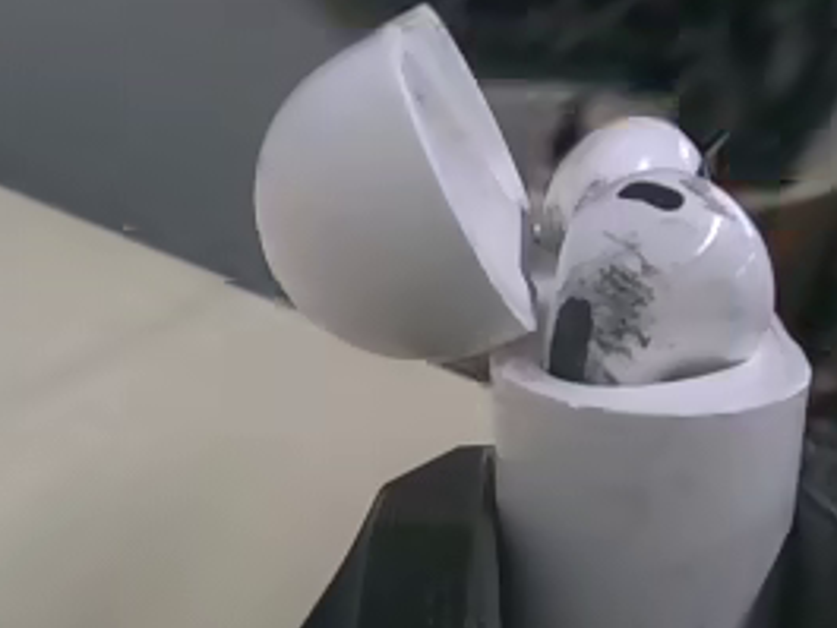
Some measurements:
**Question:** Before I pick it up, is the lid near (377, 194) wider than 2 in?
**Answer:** no

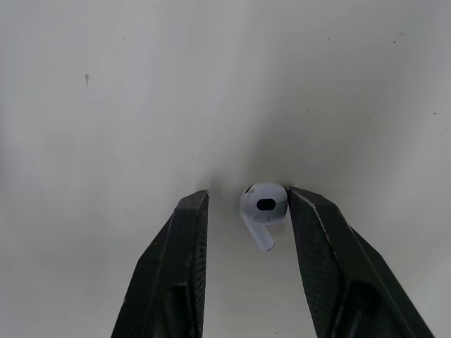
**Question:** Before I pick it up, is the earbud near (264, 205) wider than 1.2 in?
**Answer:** no

